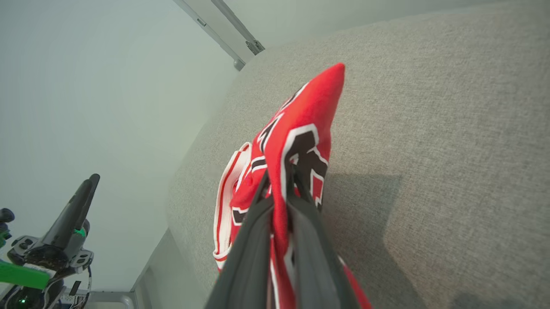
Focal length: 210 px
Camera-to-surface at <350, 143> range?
about 0.201 m

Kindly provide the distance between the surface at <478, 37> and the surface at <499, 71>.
about 0.041 m

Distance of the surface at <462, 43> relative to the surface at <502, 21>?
about 0.028 m

